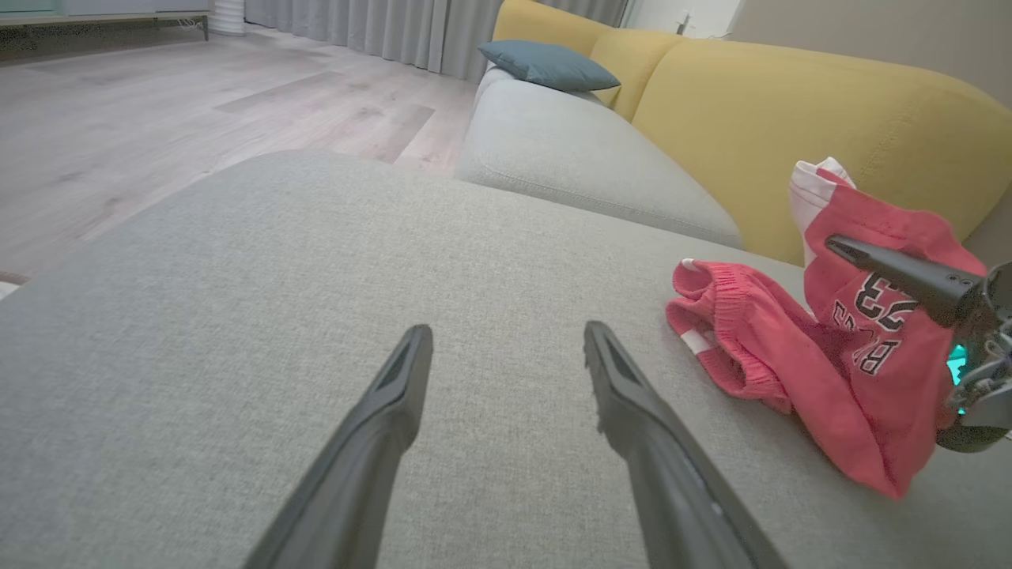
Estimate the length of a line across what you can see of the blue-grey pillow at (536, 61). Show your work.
Actual size ≈ 64.7 cm
Opposite edges: (480, 46), (620, 84)
Apparent size = √((620 - 480)² + (84 - 46)²) = 145 px
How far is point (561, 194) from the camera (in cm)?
65.3
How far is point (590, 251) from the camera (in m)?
0.372
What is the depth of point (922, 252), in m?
0.181
